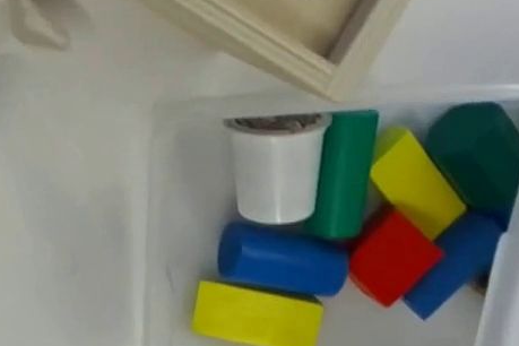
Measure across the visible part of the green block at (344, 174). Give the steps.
Actual size ≈ 6.1 cm
Endpoints: (330, 238), (359, 111)
Size in the image = sqrt((359 - 330)^2 + (238 - 111)^2) = 130 px
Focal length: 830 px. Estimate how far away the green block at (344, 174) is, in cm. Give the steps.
Distance = focal length * actual size / size in the image = 830 * 6.1 / 130 = 38.9 cm
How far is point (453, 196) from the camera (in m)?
0.424
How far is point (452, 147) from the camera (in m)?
0.400
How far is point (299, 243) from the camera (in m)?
0.405
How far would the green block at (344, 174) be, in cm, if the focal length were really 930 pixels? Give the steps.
Distance = focal length * actual size / size in the image = 930 * 6.1 / 130 = 43.6 cm
